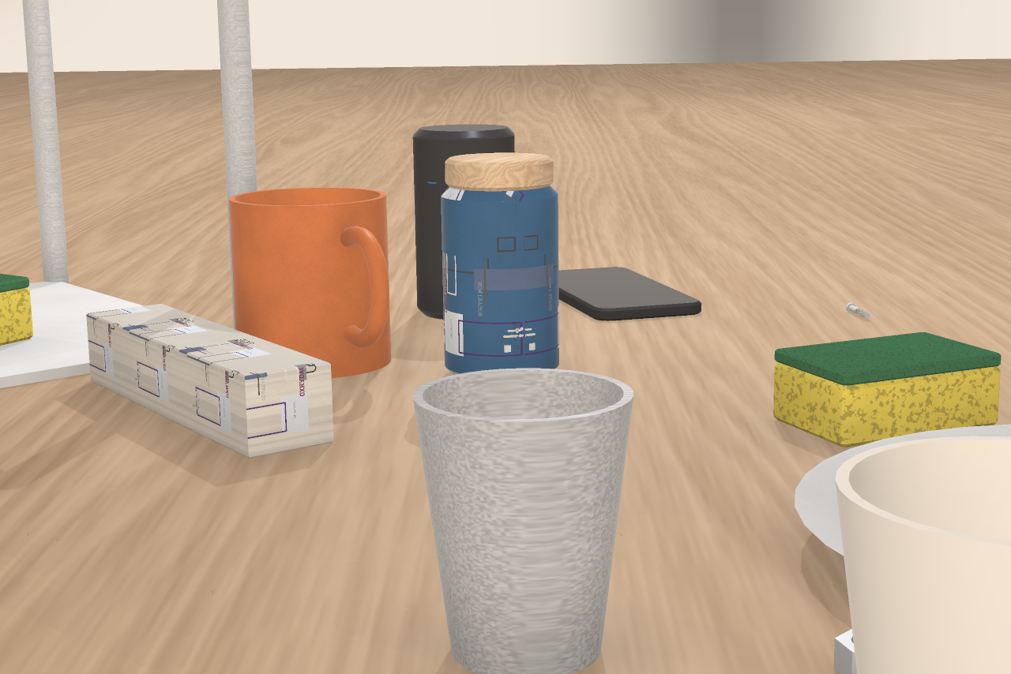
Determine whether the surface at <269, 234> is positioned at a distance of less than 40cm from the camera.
no
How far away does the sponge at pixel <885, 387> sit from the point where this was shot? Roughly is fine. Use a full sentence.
The sponge at pixel <885, 387> appears at a camera distance of 72cm.
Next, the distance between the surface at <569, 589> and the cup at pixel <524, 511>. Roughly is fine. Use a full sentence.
The distance of the surface at <569, 589> from the cup at pixel <524, 511> is about 3cm.
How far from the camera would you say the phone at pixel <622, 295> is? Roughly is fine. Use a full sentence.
Measured from the camera, the phone at pixel <622, 295> is 106cm away.
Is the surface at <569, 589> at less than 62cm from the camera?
yes
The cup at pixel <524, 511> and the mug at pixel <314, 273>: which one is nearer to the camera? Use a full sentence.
From the camera's viewpoint, the closer of the cup at pixel <524, 511> and the mug at pixel <314, 273> is the cup.
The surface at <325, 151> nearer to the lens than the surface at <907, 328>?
no
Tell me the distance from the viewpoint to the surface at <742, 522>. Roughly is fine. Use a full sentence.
The surface at <742, 522> is at a depth of 62cm.
